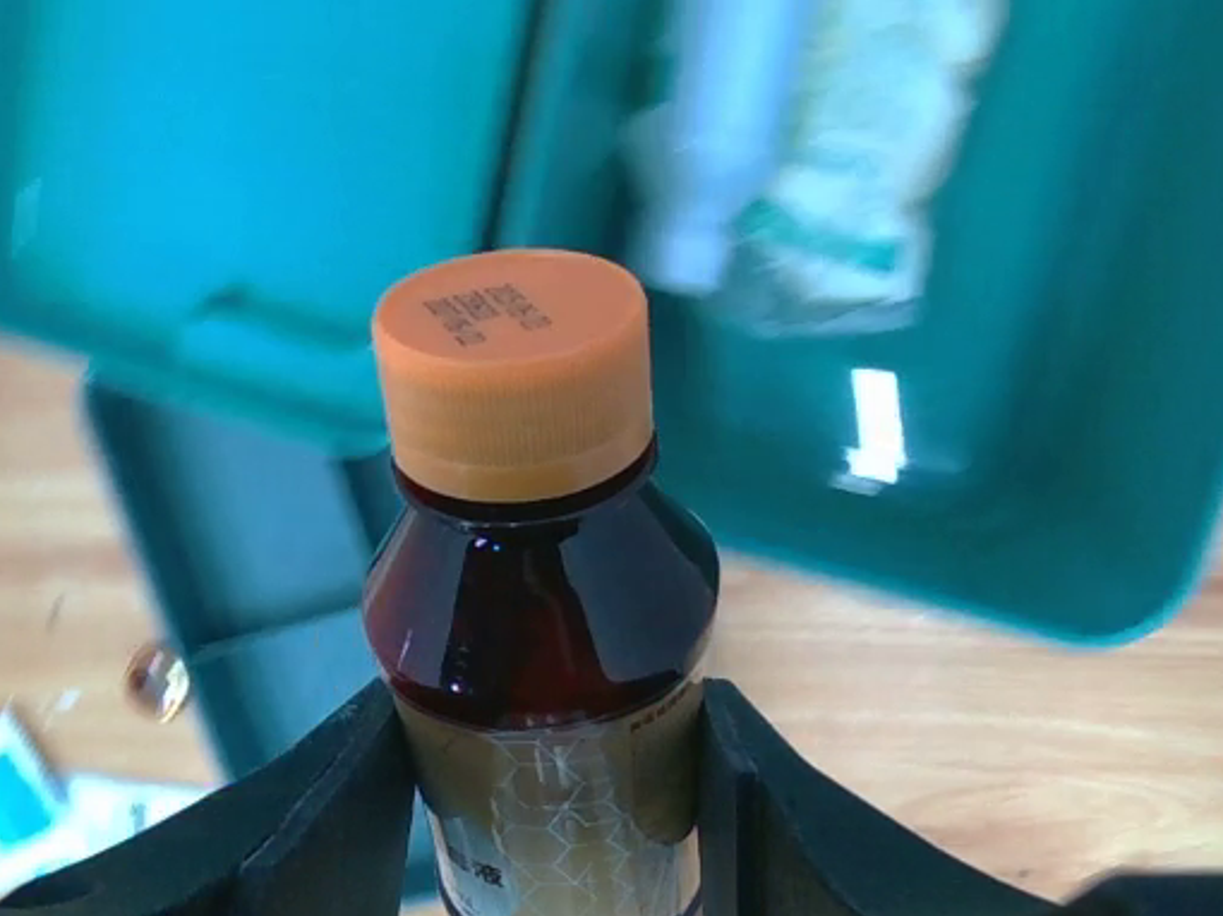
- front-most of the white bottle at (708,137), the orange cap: the orange cap
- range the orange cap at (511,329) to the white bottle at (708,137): 20.9 cm
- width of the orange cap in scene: 2.6 cm
